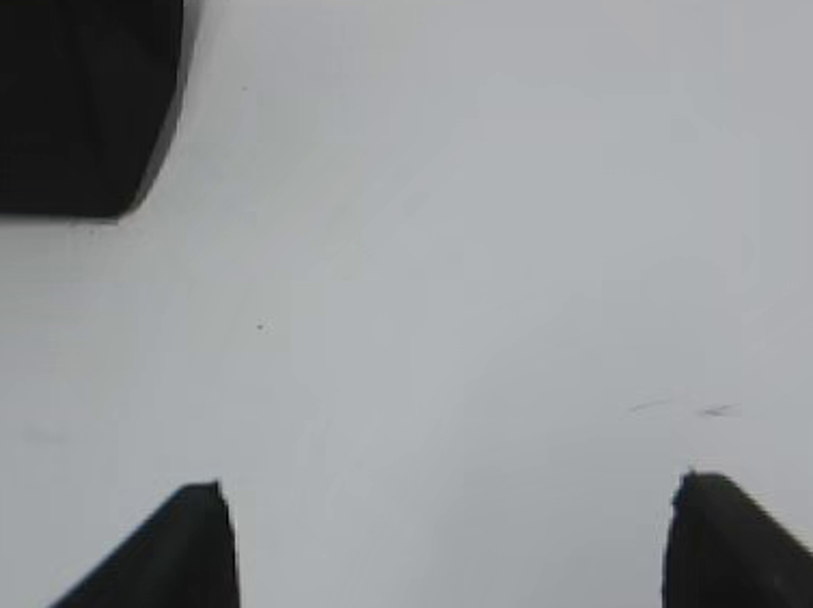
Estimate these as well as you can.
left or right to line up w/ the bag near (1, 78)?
Horizontally, the bag near (1, 78) is offset from the gripper to the left.
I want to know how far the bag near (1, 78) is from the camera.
By my estimate, the bag near (1, 78) is 36.5 cm from the camera.
